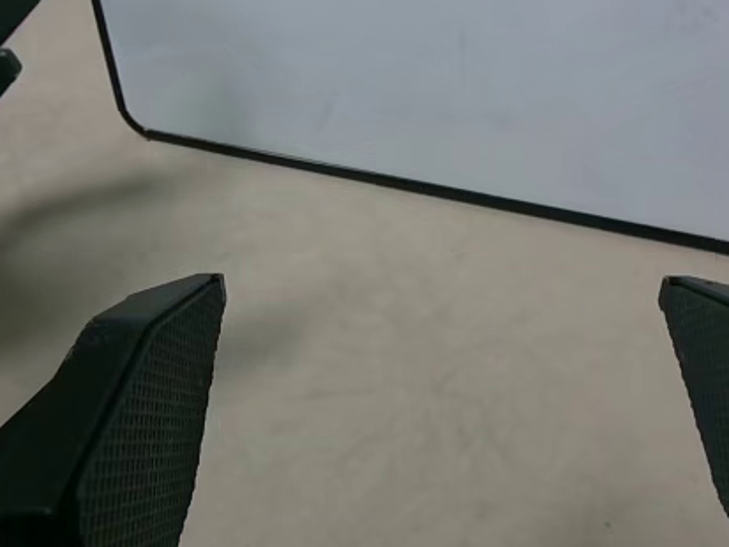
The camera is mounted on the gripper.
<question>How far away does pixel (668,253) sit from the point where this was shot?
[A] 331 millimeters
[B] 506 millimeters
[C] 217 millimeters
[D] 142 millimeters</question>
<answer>[C]</answer>
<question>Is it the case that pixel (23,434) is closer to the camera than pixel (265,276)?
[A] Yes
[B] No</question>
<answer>[A]</answer>
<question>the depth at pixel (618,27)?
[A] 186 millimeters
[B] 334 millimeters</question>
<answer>[A]</answer>
